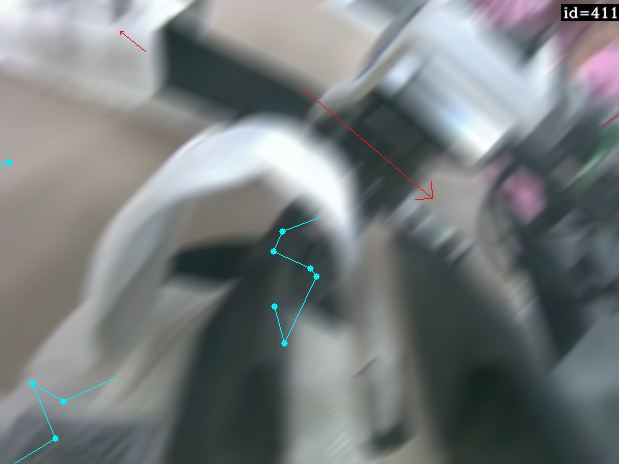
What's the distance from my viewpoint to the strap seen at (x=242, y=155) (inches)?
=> 2.7 in
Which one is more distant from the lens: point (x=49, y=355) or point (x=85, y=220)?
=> point (x=85, y=220)
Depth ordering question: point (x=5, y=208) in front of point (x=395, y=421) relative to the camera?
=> nope
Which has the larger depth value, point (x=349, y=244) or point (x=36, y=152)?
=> point (x=36, y=152)
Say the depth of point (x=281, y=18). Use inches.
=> 16.2 in
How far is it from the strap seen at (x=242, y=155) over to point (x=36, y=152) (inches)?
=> 6.2 in
